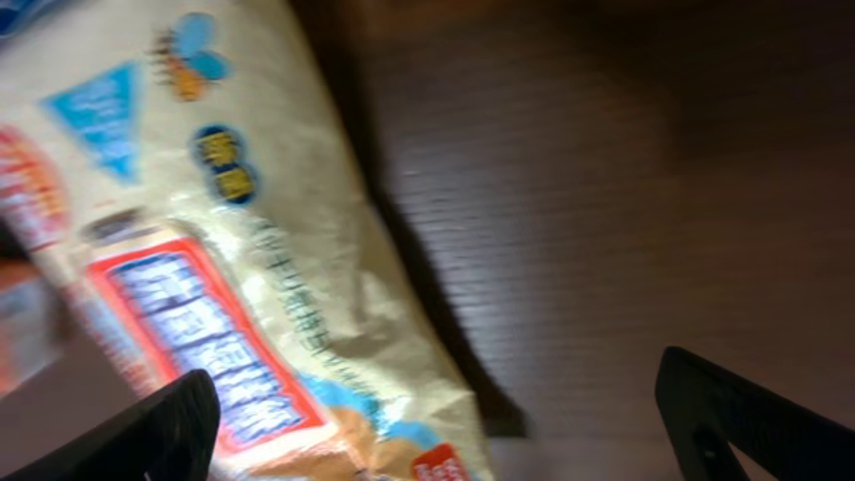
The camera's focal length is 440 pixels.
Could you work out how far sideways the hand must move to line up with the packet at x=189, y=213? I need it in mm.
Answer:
Left 63mm.
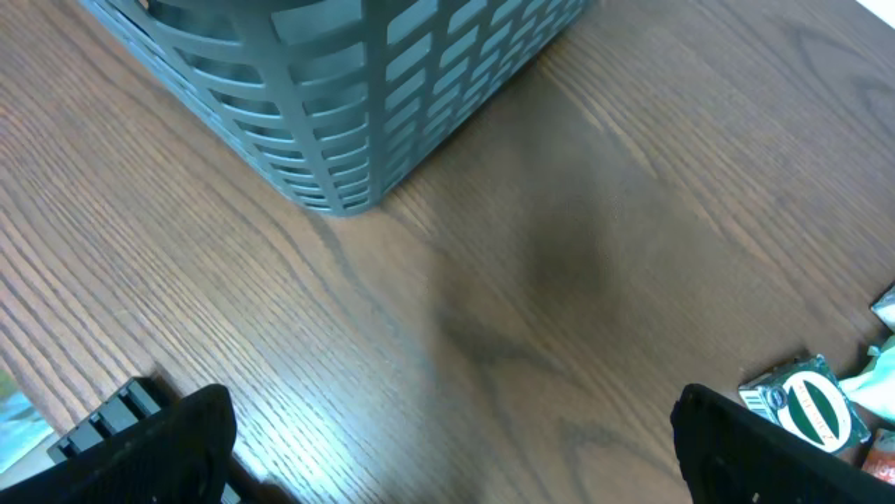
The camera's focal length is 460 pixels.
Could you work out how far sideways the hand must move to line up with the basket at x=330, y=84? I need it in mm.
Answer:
Left 44mm.
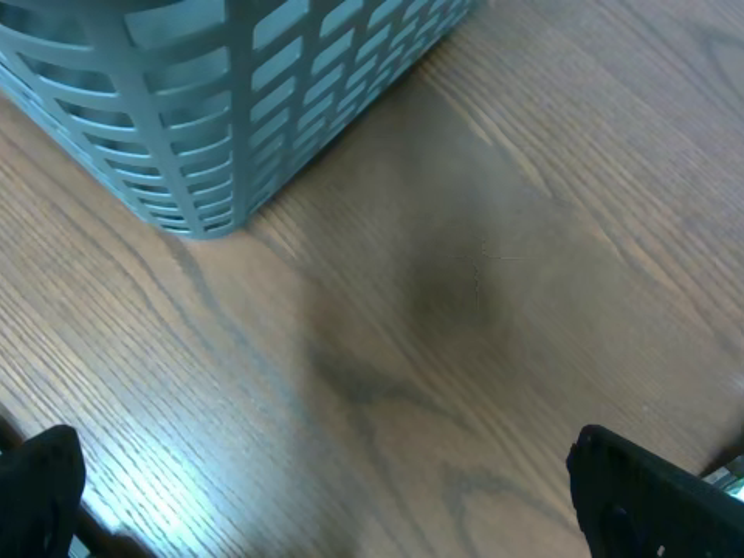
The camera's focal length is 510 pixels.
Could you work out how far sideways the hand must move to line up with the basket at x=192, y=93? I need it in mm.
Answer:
Left 40mm.
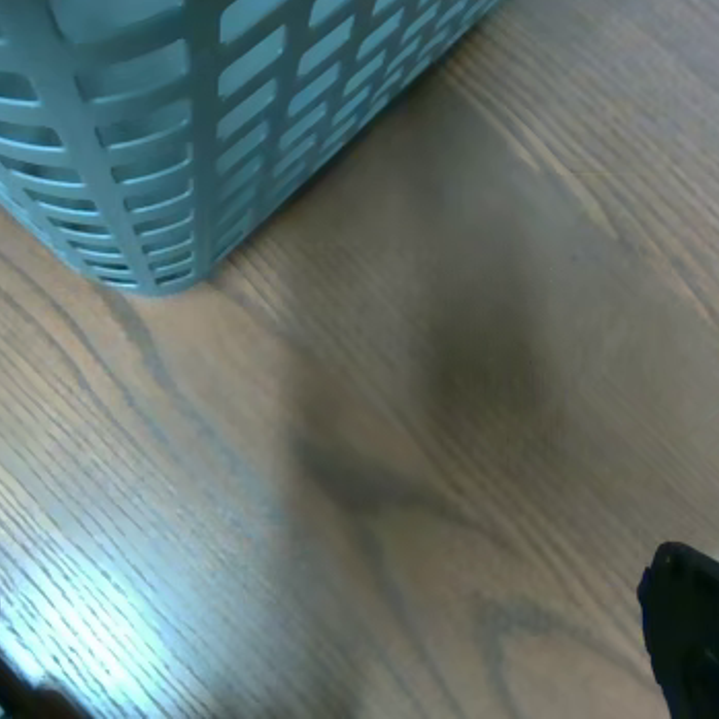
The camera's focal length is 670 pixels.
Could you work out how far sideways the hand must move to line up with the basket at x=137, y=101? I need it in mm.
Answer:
Left 44mm.
